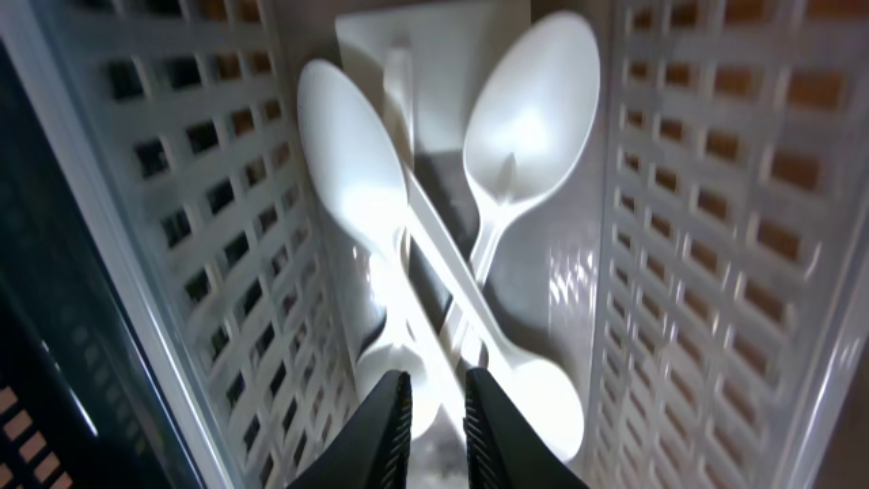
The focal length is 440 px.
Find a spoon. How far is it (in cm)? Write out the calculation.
Pixel: (532, 116)
Opposite edges: (469, 127), (572, 168)
Size in pixels = √((572 - 469)² + (168 - 127)²) = 111 px
True size ≈ 3.7 cm
Distance = focal length × true size / size in pixels = 440 × 3.7 / 111 = 14.7 cm
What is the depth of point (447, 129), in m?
0.150
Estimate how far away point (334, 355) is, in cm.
16.8
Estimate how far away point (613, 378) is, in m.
0.168
